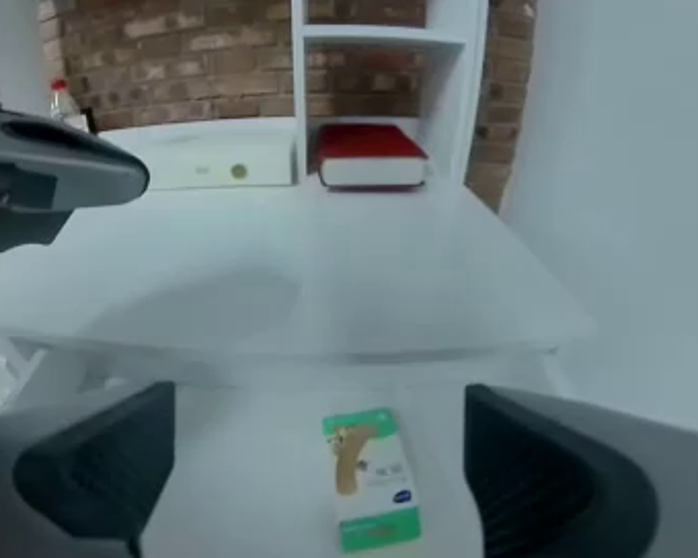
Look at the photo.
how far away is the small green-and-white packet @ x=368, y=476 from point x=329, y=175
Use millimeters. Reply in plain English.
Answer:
The 3D distance between point x=329, y=175 and the small green-and-white packet @ x=368, y=476 comes to 399 millimeters.
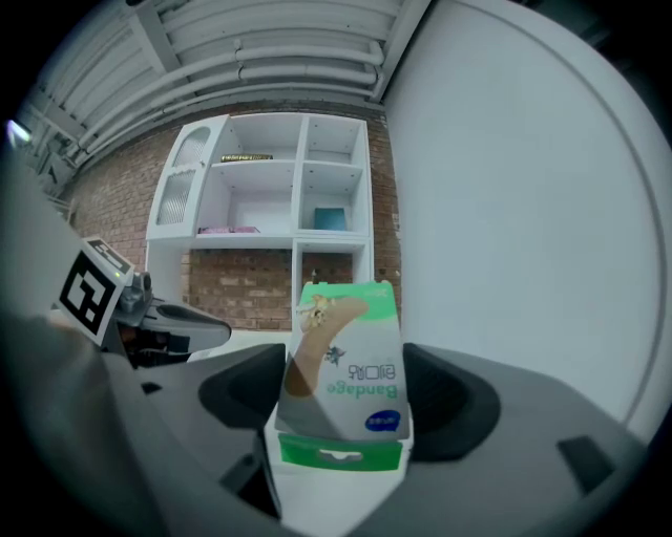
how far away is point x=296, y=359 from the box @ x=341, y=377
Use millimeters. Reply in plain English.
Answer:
The 3D distance between the box @ x=341, y=377 and point x=296, y=359 comes to 27 millimeters.
